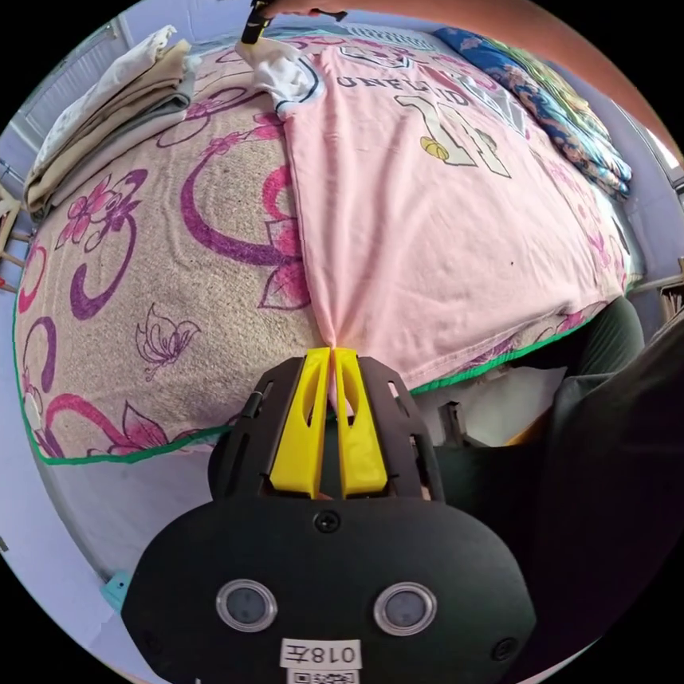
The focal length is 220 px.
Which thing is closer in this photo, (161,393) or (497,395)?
(161,393)

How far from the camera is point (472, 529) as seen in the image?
0.042 meters

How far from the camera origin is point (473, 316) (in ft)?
0.767

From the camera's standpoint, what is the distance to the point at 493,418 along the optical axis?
94.6cm

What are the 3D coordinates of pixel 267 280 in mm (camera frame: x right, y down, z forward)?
(-73, -61, 209)

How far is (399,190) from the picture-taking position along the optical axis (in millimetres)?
236

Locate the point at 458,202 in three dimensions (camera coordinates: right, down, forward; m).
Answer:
(0.160, -0.191, 0.249)

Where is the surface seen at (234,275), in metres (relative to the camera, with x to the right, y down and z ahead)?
(-0.106, -0.067, 0.203)

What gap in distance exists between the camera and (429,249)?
228 mm

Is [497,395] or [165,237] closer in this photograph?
[165,237]

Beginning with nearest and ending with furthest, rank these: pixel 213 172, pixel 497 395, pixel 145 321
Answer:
1. pixel 145 321
2. pixel 213 172
3. pixel 497 395

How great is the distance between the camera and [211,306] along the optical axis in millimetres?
192

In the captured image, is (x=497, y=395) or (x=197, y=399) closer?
(x=197, y=399)

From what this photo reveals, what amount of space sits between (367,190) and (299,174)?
8.3 cm

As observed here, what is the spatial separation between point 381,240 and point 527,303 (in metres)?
0.223

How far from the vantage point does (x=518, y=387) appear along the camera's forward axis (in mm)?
989

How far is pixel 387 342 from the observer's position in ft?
0.720

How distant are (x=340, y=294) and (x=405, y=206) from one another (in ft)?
0.461

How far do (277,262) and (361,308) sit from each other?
0.309ft

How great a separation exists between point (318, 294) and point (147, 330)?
181 millimetres

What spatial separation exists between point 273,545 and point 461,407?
101.2cm

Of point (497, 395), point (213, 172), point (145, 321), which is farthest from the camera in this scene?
point (497, 395)

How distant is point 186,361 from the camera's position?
18.4 cm
